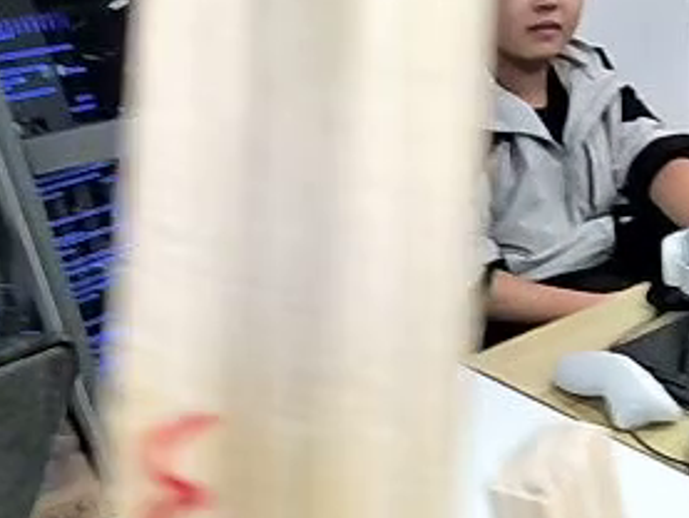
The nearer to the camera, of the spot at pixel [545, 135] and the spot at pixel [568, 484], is the spot at pixel [568, 484].
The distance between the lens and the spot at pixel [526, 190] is 118.3 centimetres.
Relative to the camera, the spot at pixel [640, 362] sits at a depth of 65.3 centimetres.
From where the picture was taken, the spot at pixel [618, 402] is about 59.4 centimetres away.
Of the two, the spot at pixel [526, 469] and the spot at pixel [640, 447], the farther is the spot at pixel [640, 447].
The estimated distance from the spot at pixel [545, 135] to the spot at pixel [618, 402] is 64.9 centimetres.
